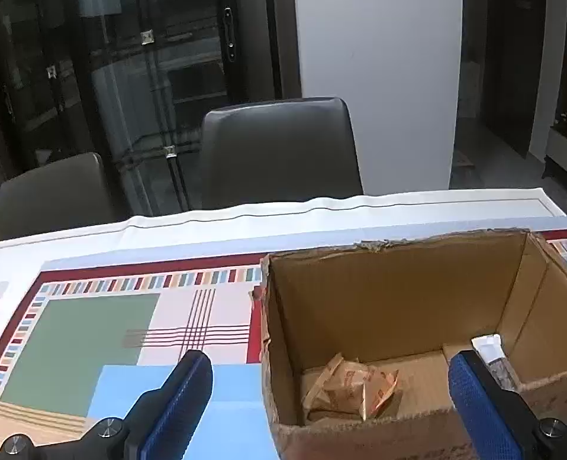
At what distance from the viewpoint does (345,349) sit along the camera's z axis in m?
0.333

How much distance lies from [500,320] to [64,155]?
1896 millimetres

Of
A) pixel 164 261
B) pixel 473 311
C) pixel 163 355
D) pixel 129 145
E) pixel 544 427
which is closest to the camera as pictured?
pixel 544 427

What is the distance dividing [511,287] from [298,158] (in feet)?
2.106

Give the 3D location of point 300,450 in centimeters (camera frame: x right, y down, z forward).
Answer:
(0.6, 11.2, 16.2)

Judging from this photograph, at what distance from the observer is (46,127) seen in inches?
58.59

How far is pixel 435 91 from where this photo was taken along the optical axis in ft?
3.987

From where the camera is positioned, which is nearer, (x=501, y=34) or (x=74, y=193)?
(x=74, y=193)

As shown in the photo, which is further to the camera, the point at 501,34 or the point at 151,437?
the point at 501,34

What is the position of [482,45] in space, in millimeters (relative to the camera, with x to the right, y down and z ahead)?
(1794, -1800, 2737)

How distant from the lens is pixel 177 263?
0.542 m

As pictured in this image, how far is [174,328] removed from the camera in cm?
43.0

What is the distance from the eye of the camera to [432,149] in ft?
4.430

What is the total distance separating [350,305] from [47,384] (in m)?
0.394

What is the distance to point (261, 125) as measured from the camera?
86.6cm

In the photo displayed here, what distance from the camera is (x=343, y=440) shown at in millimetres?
157

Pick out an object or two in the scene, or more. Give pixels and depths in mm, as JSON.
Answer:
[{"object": "patterned tablecloth", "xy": [86, 347], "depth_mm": 415}, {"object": "cardboard box", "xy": [444, 347], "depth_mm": 333}, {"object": "gold biscuit packet", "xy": [353, 386], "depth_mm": 272}]

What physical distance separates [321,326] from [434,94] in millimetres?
1212
